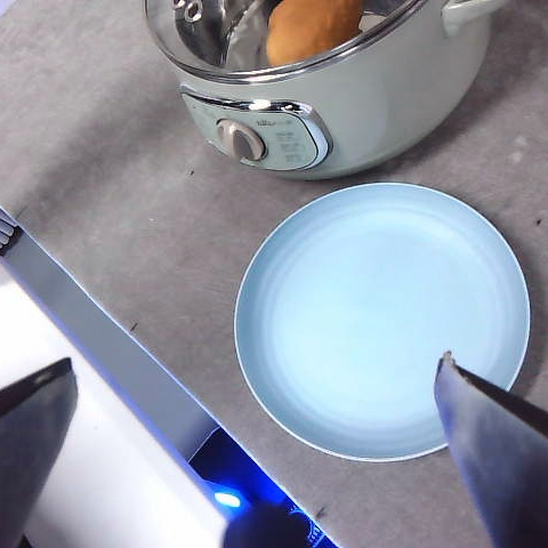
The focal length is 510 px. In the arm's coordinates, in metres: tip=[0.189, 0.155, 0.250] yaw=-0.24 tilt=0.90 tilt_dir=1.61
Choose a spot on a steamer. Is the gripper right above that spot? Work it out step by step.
Steamer: at (340, 103)
Spot straight below the gripper: (375, 475)
Error right in the picture ≈ 0.012 m (as if seen from straight overhead; perspective puts the point's pixel left of the landing spot)
Error up in the picture ≈ 0.219 m
Picture right, in the arm's axes = (cos(yaw), sin(yaw)) = (cos(-0.24), sin(-0.24)) = (0.971, -0.238)
Picture up, in the arm's axes = (-sin(yaw), cos(yaw)) = (0.238, 0.971)
Move = error right · picture right + error up · picture up = 0.012 · (0.971, -0.238) + 0.219 · (0.238, 0.971) = (0.064, 0.210) m
Goal = tip + move = (0.189, 0.155) + (0.064, 0.210) = (0.253, 0.365) m
Distance to move = √(0.064² + 0.210²) = 0.220 m
Lined up (within 0.02 m)? 0.220 ≥ 0.02, so no
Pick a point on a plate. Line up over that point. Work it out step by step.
Plate: at (380, 320)
Spot straight below the gripper: (375, 475)
Error right in the picture ≈ 0.016 m
Error up in the picture ≈ 0.104 m
Picture right, in the arm's axes = (cos(yaw), sin(yaw)) = (cos(-0.24), sin(-0.24)) = (0.971, -0.238)
Picture up, in the arm's axes = (-sin(yaw), cos(yaw)) = (0.238, 0.971)
Move = error right · picture right + error up · picture up = 0.016 · (0.971, -0.238) + 0.104 · (0.238, 0.971) = (0.040, 0.097) m
Goal = tip + move = (0.189, 0.155) + (0.040, 0.097) = (0.229, 0.252) m
Distance to move = √(0.040² + 0.097²) = 0.105 m
Lined up before moving (within 0.02 m)? 0.105 ≥ 0.02, so no
